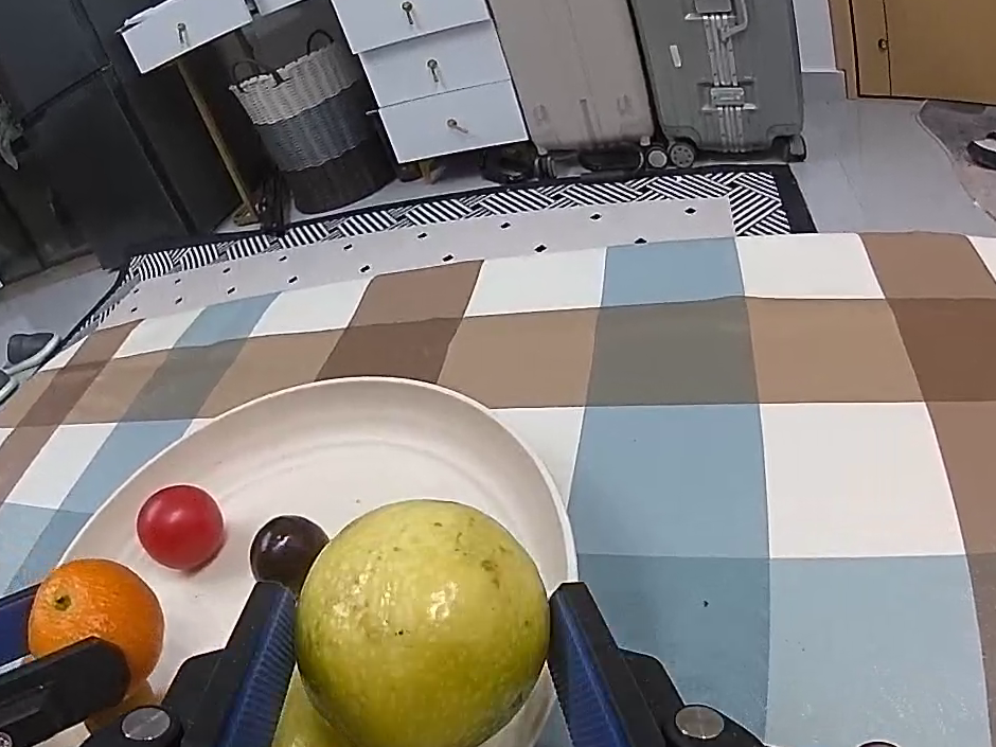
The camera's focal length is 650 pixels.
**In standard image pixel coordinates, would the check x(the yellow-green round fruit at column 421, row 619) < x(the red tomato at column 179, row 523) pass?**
No

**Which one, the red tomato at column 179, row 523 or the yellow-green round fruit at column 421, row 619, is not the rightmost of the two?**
The red tomato

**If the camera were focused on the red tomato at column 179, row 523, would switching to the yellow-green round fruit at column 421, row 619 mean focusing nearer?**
Yes

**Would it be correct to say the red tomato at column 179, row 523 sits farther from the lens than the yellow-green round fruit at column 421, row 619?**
Yes

